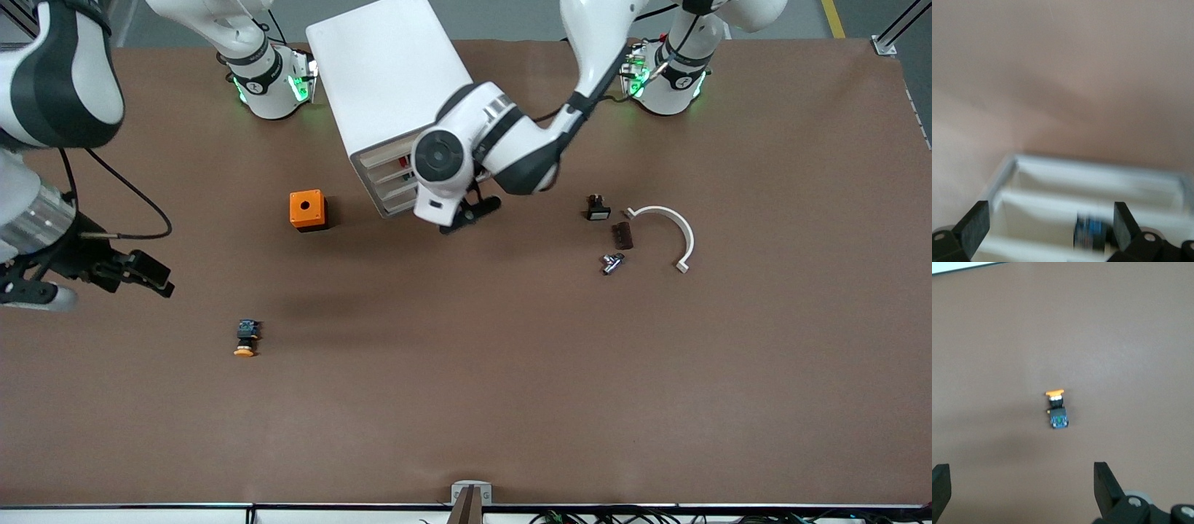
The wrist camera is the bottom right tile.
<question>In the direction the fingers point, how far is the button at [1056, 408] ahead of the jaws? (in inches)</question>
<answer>Around 13.4 inches forward.</answer>
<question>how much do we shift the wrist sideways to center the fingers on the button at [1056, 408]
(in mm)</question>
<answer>Roughly 51 millimeters right.</answer>
